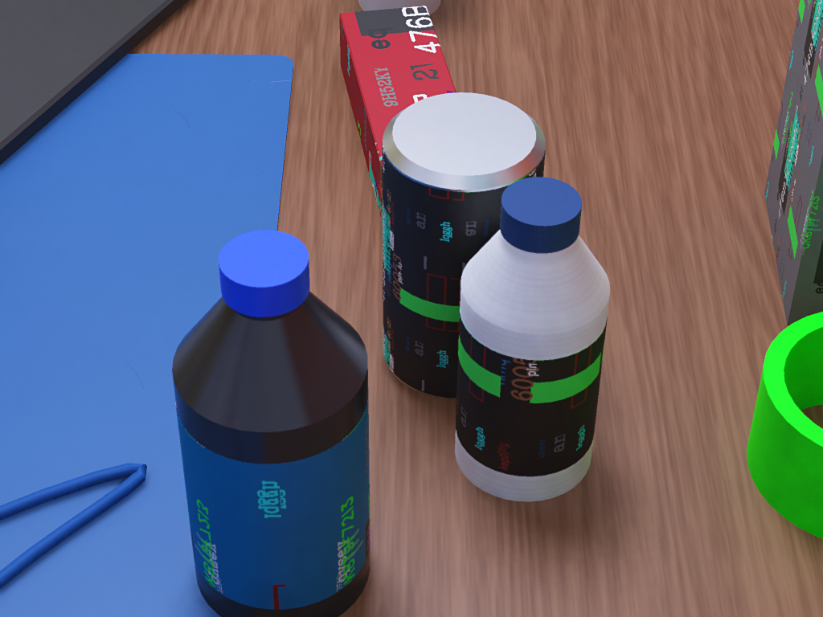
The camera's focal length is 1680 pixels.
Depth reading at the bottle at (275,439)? 56.6cm
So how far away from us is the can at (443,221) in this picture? 66.5cm
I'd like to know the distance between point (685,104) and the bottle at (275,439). 42.3cm
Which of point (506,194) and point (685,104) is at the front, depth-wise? point (506,194)
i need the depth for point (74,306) 77.6cm
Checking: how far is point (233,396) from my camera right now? 56.4cm
